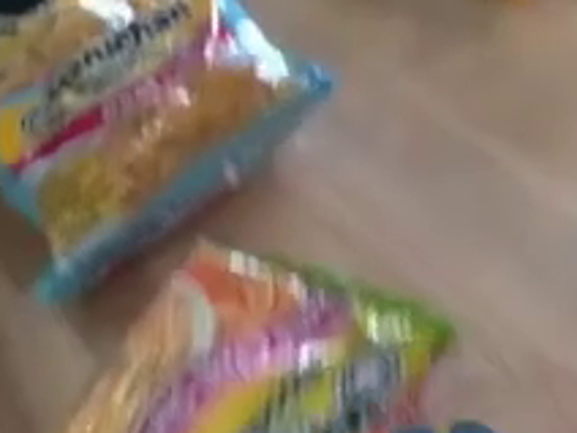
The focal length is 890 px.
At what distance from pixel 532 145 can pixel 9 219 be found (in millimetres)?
248

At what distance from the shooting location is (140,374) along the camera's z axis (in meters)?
0.29

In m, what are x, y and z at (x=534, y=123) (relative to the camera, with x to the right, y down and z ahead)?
(0.101, -0.037, 0.359)

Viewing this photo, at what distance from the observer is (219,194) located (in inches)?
15.55

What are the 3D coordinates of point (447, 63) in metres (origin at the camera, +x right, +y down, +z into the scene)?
(0.073, -0.068, 0.403)

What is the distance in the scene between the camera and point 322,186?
0.38 metres

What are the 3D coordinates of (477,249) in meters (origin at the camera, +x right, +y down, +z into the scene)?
(0.071, 0.012, 0.326)

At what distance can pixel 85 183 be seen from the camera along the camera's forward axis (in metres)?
0.37

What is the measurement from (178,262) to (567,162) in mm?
163

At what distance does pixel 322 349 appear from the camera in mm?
284

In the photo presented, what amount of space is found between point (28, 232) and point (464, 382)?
9.04 inches

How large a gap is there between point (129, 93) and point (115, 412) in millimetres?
155

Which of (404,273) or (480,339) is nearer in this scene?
(480,339)

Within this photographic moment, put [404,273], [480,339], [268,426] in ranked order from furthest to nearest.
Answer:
[404,273] > [480,339] > [268,426]

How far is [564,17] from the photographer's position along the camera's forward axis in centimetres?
39.7

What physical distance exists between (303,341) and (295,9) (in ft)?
0.78

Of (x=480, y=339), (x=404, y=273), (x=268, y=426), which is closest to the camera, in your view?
(x=268, y=426)

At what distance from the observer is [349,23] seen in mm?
451

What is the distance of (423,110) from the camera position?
15.27 inches

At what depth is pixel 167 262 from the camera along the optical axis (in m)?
0.38

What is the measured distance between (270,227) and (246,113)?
4.7 cm

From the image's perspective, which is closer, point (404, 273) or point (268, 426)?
point (268, 426)
